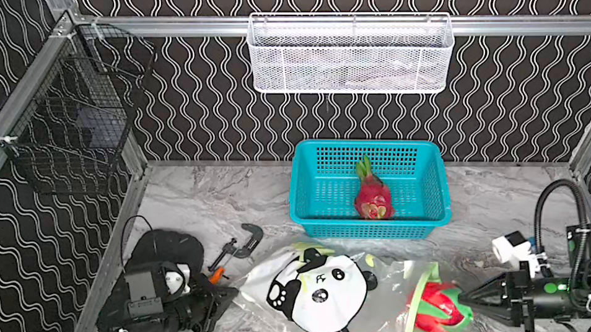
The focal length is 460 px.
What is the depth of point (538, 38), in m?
0.999
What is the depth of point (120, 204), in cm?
120.2
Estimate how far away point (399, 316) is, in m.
0.747
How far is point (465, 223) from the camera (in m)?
1.122
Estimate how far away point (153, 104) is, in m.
1.132
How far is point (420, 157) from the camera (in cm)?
114.1
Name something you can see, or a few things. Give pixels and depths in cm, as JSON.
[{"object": "white wire mesh basket", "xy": [381, 52], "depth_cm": 103.6}, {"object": "black wire mesh basket", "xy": [72, 119], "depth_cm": 96.7}]
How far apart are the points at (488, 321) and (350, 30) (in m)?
0.659
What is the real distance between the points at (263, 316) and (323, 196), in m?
0.377
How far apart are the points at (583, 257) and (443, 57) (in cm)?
46.8
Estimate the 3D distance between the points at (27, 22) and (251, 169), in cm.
56.0
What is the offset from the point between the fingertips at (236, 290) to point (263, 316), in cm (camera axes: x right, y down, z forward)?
5.4, 4.8, -1.0
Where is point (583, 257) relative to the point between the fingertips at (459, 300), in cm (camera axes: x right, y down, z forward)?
14.2, -7.1, -8.0
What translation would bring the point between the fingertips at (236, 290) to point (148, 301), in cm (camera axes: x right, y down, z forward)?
-9.8, -1.4, -18.9
